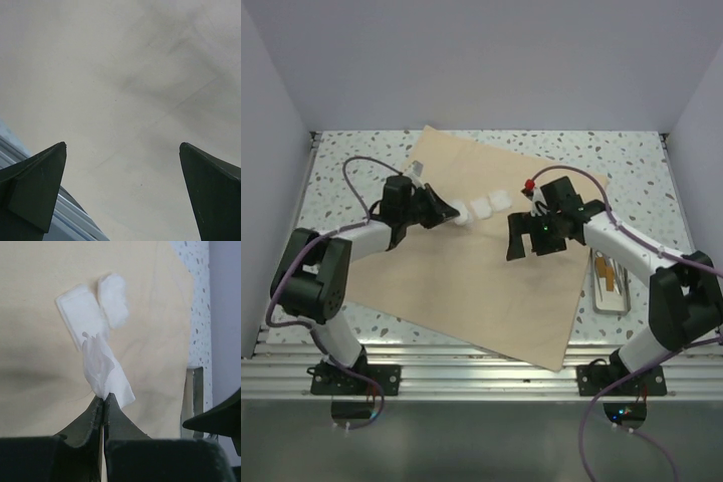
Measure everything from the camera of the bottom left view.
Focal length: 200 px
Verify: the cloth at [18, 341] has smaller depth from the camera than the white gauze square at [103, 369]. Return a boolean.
false

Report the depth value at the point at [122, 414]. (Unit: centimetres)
~10.0 centimetres

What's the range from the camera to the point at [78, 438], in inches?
~2.7 inches

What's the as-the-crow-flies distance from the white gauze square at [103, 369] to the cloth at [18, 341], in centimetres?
~9.2 centimetres

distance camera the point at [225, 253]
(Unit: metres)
~0.649 metres

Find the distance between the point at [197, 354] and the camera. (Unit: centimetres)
~58.1 centimetres

